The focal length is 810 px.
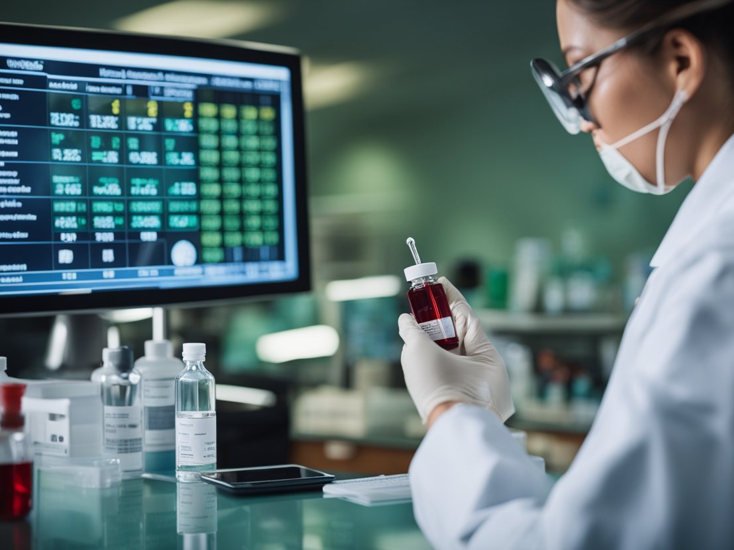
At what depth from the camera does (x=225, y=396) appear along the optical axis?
208 cm

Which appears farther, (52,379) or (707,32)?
(52,379)

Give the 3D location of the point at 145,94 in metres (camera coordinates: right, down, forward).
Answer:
(-0.35, -0.29, 1.29)

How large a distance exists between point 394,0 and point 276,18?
617 millimetres

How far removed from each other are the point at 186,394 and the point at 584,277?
10.4 ft

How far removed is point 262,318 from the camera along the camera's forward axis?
17.3ft

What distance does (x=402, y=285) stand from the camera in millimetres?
5271

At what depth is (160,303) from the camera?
1.29 m

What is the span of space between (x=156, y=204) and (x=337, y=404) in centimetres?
297

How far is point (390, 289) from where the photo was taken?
5.24 m

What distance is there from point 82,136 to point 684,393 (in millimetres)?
954

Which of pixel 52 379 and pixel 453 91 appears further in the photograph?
pixel 453 91

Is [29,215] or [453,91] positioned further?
[453,91]

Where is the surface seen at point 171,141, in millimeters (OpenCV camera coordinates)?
(-317, -217, 1312)

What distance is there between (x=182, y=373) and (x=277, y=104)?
1.65 feet

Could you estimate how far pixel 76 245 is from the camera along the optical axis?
123 centimetres

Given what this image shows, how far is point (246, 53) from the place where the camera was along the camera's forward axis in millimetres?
1380

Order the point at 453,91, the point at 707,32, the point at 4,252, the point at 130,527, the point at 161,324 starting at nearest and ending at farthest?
the point at 707,32
the point at 130,527
the point at 4,252
the point at 161,324
the point at 453,91

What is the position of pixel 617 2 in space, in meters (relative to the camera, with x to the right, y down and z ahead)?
(0.25, -0.27, 0.82)

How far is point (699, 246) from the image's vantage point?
2.33 feet

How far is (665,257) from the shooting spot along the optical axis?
0.86m

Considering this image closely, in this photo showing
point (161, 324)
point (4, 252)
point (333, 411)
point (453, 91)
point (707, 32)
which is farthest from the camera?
point (453, 91)

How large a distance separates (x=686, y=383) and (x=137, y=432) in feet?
2.78
